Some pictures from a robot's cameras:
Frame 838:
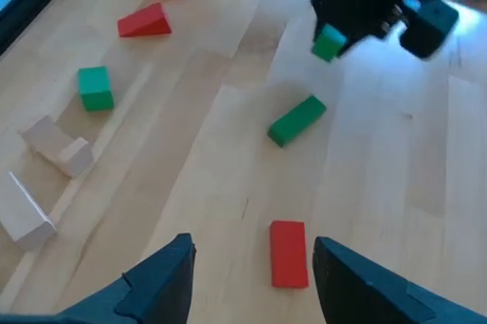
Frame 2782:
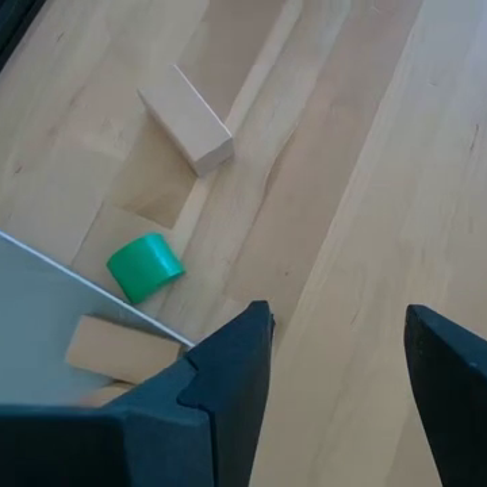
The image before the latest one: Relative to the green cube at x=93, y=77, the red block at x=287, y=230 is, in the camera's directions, 204 mm to the right, 163 mm down and 43 mm back.
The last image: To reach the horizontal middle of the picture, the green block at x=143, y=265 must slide right.
